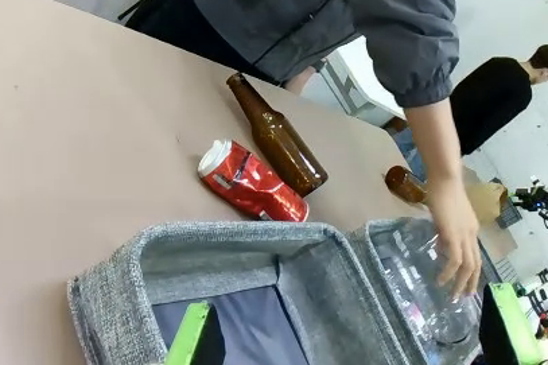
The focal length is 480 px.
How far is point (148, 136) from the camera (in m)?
0.480
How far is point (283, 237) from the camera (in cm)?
42.5
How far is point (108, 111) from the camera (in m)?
0.447
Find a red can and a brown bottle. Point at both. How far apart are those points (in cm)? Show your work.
Red can: at (233, 171), depth ≈ 49.9 cm
Brown bottle: at (278, 139), depth ≈ 62.7 cm
Gap in the image plane ≈ 6.0 cm
Depth gap = 62.7 - 49.9 = 12.8 cm
Total distance = sqrt(gap in the image plane^2 + depth gap^2) = sqrt(6.0^2 + 12.8^2) = 14.1 cm
